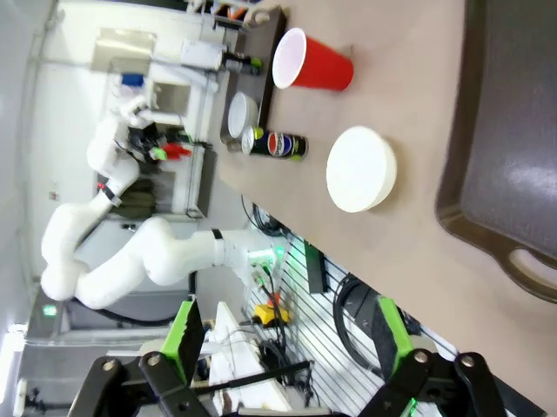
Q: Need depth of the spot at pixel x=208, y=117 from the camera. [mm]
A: 3750 millimetres
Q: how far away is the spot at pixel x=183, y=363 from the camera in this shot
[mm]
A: 101 millimetres
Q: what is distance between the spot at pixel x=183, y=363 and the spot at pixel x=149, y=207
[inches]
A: 156.6 inches
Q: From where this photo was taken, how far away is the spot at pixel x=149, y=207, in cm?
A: 372.2 centimetres
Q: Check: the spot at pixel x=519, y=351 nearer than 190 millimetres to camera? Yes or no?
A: no
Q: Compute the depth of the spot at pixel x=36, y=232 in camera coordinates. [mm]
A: 3134 millimetres
